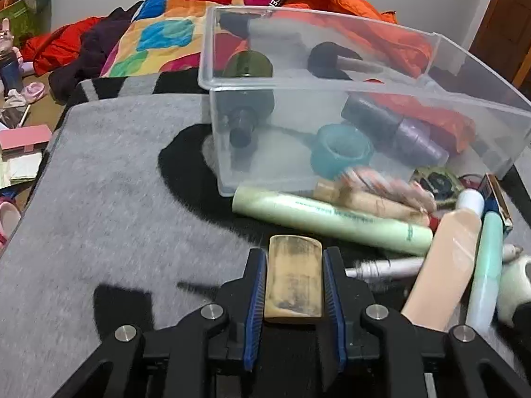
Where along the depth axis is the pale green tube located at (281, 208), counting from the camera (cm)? 14.5 centimetres
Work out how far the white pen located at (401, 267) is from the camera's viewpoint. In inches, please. 5.3 inches
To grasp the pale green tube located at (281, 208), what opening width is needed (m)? 0.015 metres
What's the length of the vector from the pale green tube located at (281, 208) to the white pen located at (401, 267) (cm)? 6.8 centimetres
